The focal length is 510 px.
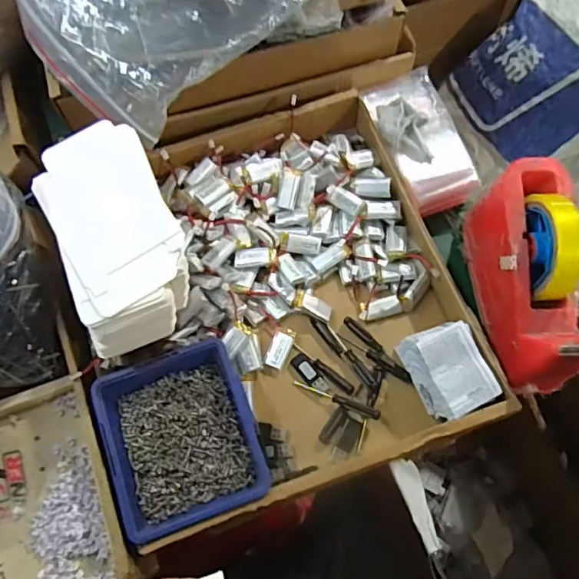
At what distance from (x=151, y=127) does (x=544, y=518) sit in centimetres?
108.1

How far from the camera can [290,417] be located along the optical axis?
0.50 meters

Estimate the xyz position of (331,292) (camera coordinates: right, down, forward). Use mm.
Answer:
(44, 4, 539)

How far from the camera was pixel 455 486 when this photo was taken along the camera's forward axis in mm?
1088

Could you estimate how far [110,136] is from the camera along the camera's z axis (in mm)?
463

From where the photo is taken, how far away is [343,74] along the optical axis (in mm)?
587

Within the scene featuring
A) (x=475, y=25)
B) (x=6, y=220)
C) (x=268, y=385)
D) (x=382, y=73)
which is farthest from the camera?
(x=475, y=25)

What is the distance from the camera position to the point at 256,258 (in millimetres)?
518

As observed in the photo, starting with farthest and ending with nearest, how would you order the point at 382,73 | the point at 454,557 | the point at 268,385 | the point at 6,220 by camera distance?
1. the point at 454,557
2. the point at 382,73
3. the point at 268,385
4. the point at 6,220

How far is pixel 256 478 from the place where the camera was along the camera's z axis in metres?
0.44

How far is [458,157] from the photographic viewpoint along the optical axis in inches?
22.10

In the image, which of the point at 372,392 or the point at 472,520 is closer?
the point at 372,392

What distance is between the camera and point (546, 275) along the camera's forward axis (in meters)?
0.45

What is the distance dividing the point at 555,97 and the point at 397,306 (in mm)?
785

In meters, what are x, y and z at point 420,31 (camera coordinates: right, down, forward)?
(0.280, -0.552, 1.101)

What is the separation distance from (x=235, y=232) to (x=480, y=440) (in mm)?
839

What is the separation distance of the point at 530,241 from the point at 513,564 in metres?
0.70

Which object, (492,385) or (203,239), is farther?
(203,239)

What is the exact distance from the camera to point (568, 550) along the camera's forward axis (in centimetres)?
101.0

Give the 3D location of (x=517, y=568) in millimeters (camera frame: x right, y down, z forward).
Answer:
(393, 482, 888)

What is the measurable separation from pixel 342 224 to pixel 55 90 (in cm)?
31.5

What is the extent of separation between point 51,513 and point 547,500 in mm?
994

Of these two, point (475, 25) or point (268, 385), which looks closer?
point (268, 385)
